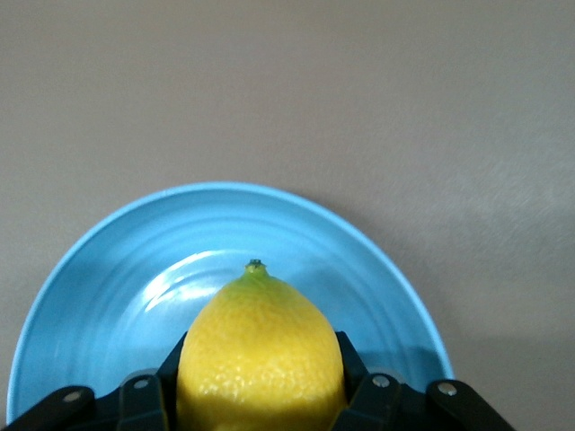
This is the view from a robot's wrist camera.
What's the z-distance of point [463, 365] from the camera, in centimeters? Answer in a sentence. Point [463, 365] lies at roughly 15.4 cm from the camera.
Which is farther away in this picture, point [280, 41] or point [524, 327]? Answer in a sentence. When point [280, 41] and point [524, 327] are compared by camera distance, the farther is point [280, 41].
What's the extra depth of point [236, 117] beyond point [476, 226], in centimeters? Answer in a sentence. The additional distance from the camera to point [236, 117], beyond point [476, 226], is 2.4 cm.
please estimate depth for point [473, 319]
(Unit: centimeters) Answer in a sentence. Relative to the camera, point [473, 319] sits at a depth of 15.4 cm.
So how far away from us is point [278, 43] in this picture, in centimeters? Answer in a sentence. Point [278, 43] is at a depth of 18.0 cm.
How far is point [236, 117] from point [278, 43], in centimeters? Answer in a sentence. The estimated distance from point [278, 43] to point [236, 117] is 4.4 cm.
What is the direct line distance between point [476, 226] and point [473, 319], in centimeters? Answer in a sentence. Taking depth into account, point [476, 226] and point [473, 319] are 4.2 cm apart.
